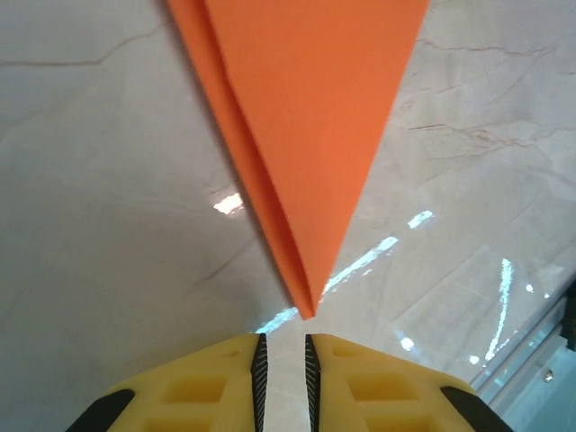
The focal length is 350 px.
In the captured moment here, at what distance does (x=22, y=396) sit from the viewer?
0.227 feet

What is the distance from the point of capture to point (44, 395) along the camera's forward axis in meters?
0.072

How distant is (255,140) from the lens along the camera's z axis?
0.079 meters

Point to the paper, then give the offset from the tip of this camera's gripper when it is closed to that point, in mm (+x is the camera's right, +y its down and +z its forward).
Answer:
(306, 108), offset (5, -61, -9)

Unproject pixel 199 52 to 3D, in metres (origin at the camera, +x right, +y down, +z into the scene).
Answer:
(-0.016, -0.031, 0.067)

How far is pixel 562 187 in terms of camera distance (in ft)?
0.611

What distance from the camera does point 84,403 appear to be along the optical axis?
0.077 meters

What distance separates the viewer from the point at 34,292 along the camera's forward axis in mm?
65

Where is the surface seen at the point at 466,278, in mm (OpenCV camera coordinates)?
(82, 28, 158)

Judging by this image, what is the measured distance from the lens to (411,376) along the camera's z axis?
2.60 inches

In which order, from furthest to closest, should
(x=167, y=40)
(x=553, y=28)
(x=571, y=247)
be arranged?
(x=571, y=247) → (x=553, y=28) → (x=167, y=40)

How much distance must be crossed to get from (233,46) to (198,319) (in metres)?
0.062

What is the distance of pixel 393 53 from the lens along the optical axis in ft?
0.306

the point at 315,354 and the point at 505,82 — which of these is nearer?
the point at 315,354

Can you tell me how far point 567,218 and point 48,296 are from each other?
25.3cm

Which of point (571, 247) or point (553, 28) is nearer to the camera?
point (553, 28)

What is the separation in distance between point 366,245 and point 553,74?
0.373 ft

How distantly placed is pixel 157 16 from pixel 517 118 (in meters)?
0.139
